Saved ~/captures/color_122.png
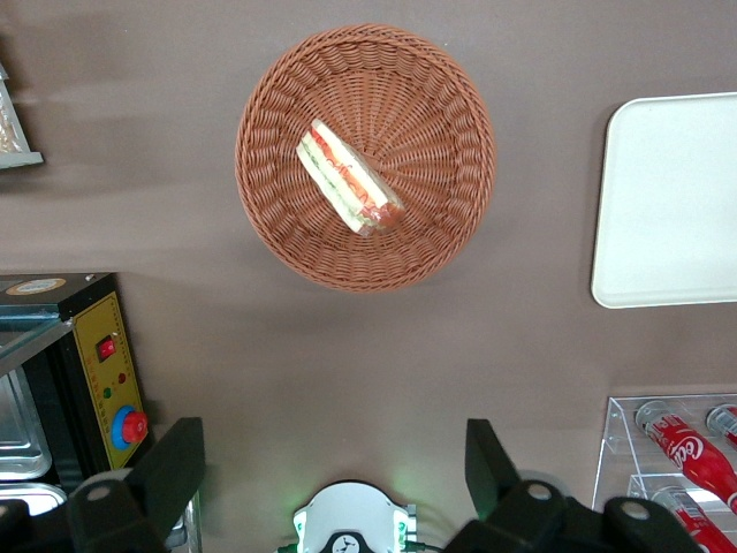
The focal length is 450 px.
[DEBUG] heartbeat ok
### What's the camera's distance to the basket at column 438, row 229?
Somewhere near 55.4 cm.

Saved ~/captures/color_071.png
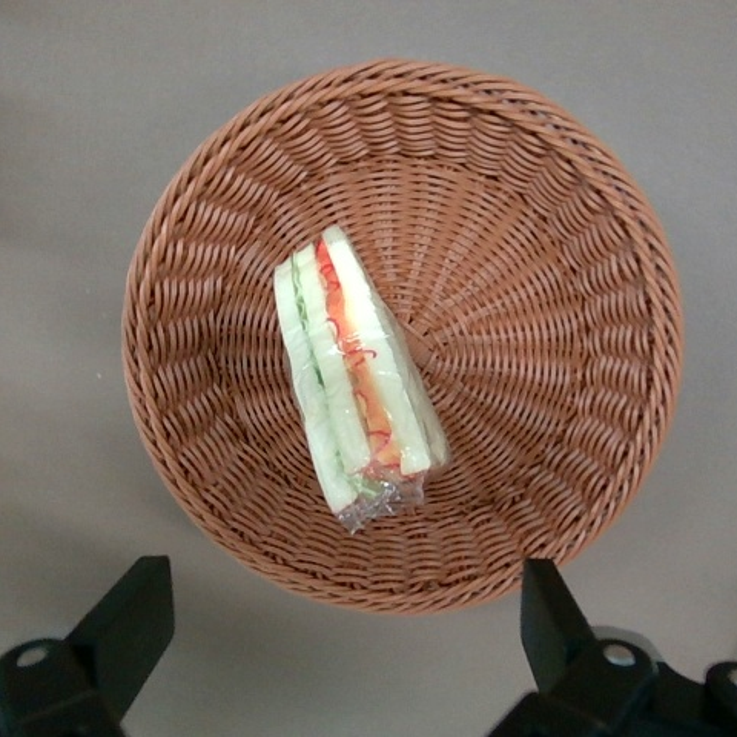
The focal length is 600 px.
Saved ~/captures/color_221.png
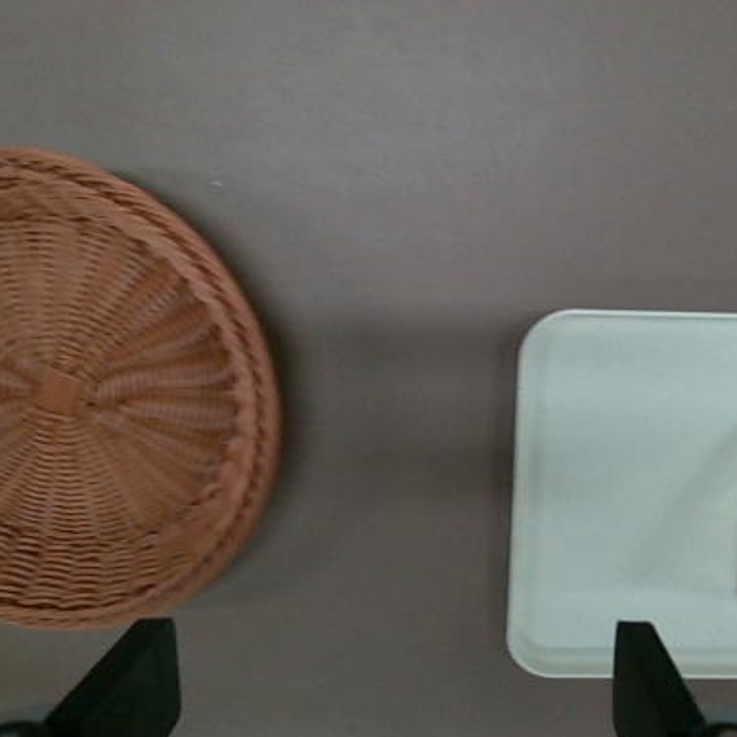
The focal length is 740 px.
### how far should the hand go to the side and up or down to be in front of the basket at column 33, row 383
25.9 cm to the left and 0.6 cm up, then it's aligned.

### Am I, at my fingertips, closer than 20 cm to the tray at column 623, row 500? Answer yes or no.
no

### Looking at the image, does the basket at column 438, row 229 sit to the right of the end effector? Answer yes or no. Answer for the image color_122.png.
yes

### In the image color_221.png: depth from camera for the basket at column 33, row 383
The basket at column 33, row 383 sits about 47.6 cm away.

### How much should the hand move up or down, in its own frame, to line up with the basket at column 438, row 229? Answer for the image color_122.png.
Jog 5.1 cm up.

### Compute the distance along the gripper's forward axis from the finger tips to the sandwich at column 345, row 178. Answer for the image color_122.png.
Roughly 32.4 cm ahead of the tips.

